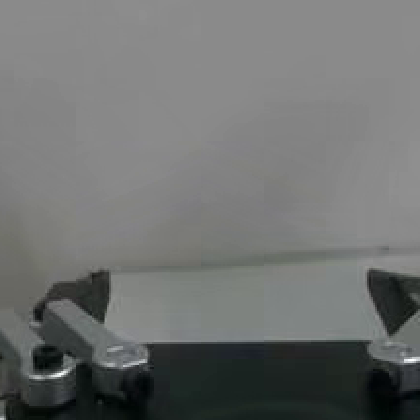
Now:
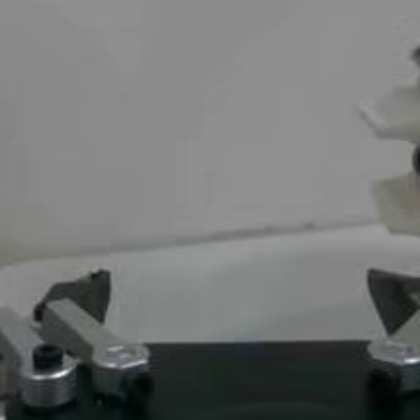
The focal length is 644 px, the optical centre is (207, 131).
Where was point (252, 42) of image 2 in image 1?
[328, 54]
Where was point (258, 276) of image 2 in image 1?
[331, 299]
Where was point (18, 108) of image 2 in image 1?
[88, 119]
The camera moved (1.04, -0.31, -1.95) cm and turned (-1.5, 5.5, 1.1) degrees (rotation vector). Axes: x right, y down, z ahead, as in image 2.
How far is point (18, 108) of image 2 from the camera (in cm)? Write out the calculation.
In image 1: (88, 119)
Lens distortion: small
Without the rotation = (88, 119) rotated by (1.5, -5.5, -1.1) degrees = (22, 105)
Disparity in x = 22 - 18 = 4 px, too small to triangulate
Depth by eye ~ 71.5 cm
